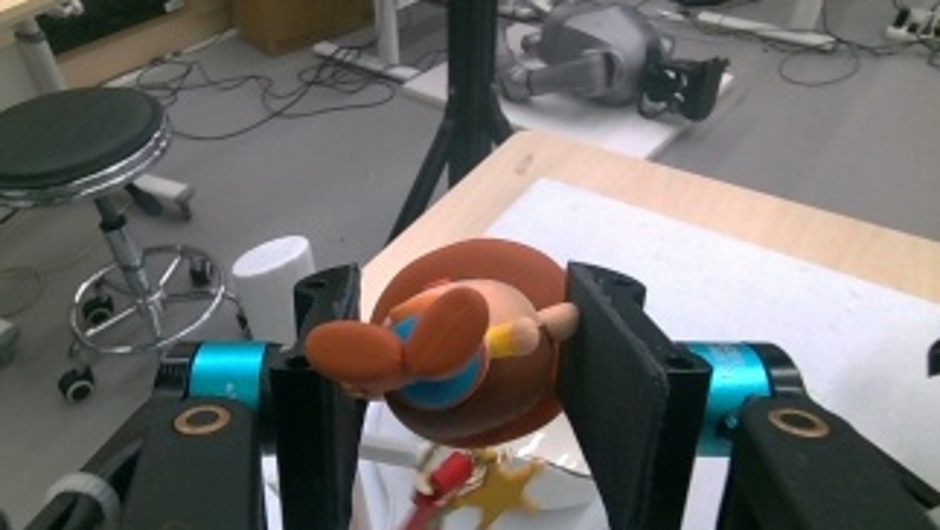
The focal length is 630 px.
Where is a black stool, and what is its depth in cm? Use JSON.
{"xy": [62, 152], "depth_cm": 95.2}
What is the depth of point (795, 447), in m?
0.067
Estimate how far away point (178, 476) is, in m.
0.063
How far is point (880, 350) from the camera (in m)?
0.453
